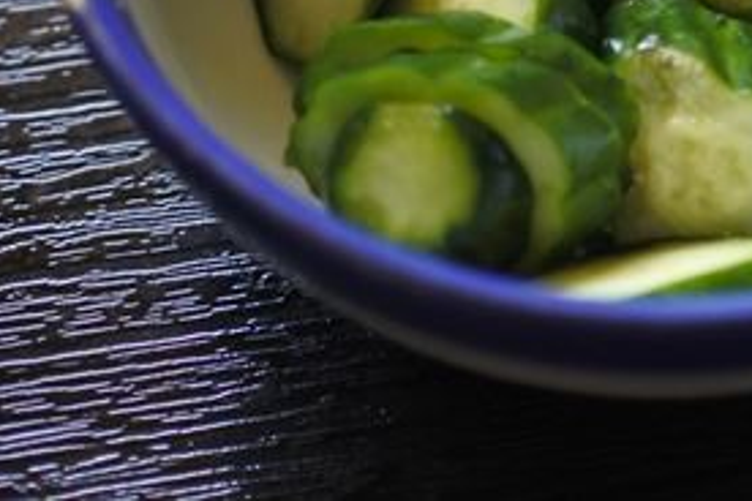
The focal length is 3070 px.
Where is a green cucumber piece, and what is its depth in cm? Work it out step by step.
Location: (470, 39)
Edges: (328, 39), (622, 83)
Apparent size = √((622 - 328)² + (83 - 39)²) = 297 px
Physical size ≈ 3.1 cm
Distance = focal length · physical size / apparent size = 3070 · 3.1 / 297 = 32.0 cm
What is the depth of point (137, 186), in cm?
35.4
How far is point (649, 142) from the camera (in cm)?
32.8
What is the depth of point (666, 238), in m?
0.329
